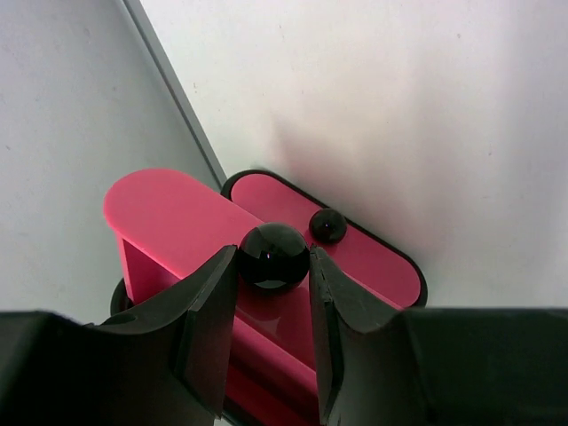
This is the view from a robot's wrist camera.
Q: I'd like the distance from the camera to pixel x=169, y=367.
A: Judging by eye, pixel x=169, y=367 is 6.5 centimeters from the camera.
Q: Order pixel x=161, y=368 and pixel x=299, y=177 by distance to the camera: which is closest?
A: For pixel x=161, y=368 versus pixel x=299, y=177, closer to the camera is pixel x=161, y=368.
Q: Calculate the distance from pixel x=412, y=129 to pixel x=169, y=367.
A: Measured in 3D, the distance from pixel x=412, y=129 to pixel x=169, y=367 is 20.5 centimeters.
